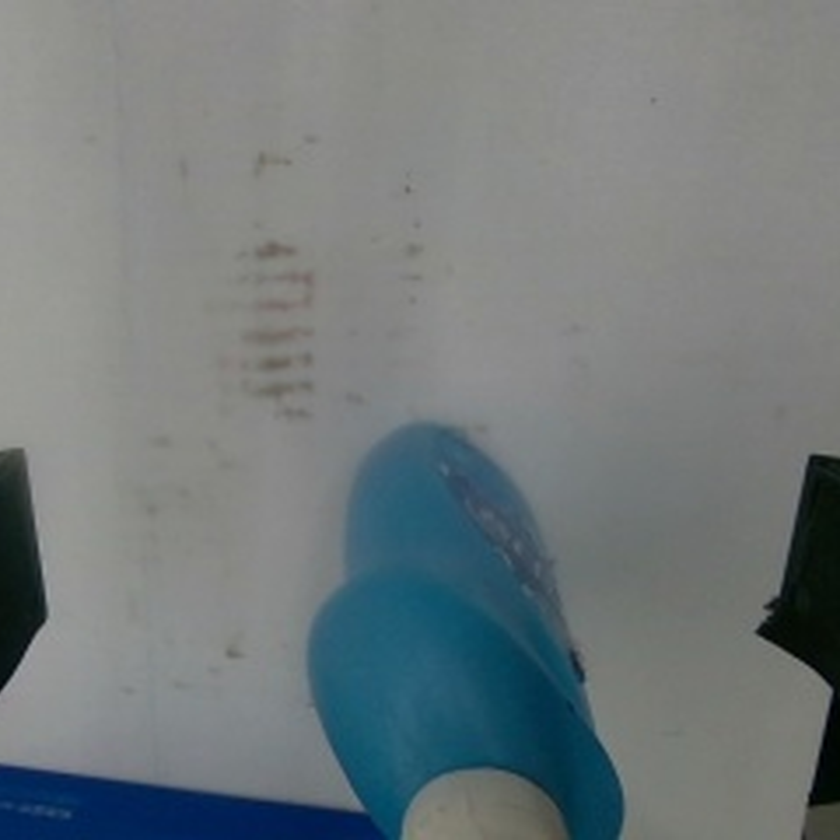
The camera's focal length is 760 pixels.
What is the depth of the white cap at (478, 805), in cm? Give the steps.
Actual size ≈ 2.7 cm
Edges: (411, 805), (554, 805)
Apparent size = 554 - 411 = 143 px
Depth = focal length · actual size / apparent size = 760 · 2.7 / 143 = 14.3 cm
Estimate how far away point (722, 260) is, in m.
0.281
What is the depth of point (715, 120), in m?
0.270
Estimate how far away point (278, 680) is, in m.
0.348
